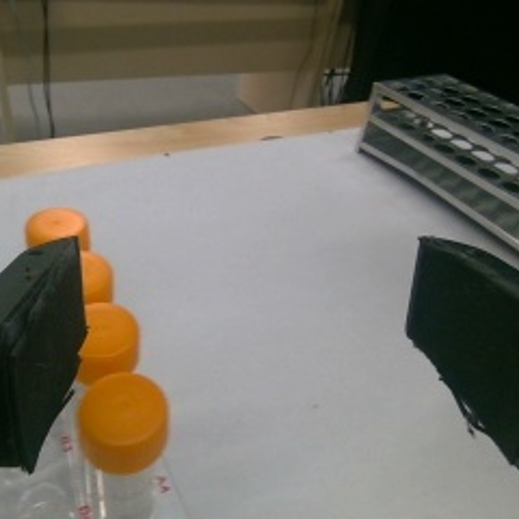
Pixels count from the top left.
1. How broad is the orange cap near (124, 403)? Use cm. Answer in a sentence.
A gripper closing on the orange cap near (124, 403) needs an opening of about 2.0 centimetres.
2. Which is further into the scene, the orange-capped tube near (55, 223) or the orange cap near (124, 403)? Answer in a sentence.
Of the two, the orange-capped tube near (55, 223) and the orange cap near (124, 403), the farther is the orange-capped tube.
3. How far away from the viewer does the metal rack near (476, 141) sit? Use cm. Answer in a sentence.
From the viewpoint of this photo, the metal rack near (476, 141) is 37.8 centimetres away.
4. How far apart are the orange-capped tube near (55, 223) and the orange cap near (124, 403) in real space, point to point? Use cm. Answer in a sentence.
Measured in 3D, the distance from the orange-capped tube near (55, 223) to the orange cap near (124, 403) is 7.4 centimetres.
